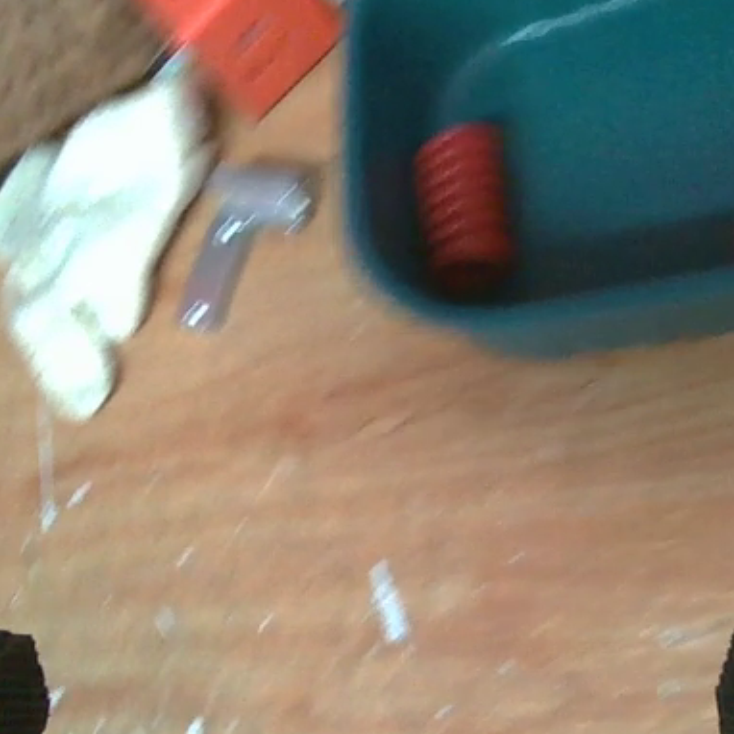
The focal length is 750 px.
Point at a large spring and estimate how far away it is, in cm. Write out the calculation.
Pixel: (462, 198)
Endpoints: (453, 127), (473, 289)
Size in pixels = √((473 − 453)² + (289 − 127)²) = 163 px
Actual size ≈ 5.8 cm
Depth = focal length × actual size ÷ size in pixels = 750 × 5.8 ÷ 163 = 26.7 cm
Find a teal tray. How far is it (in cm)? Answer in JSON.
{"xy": [610, 312], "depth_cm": 19.5}
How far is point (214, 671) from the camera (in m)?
0.28
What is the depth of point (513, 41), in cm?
29.3
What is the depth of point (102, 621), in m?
0.31
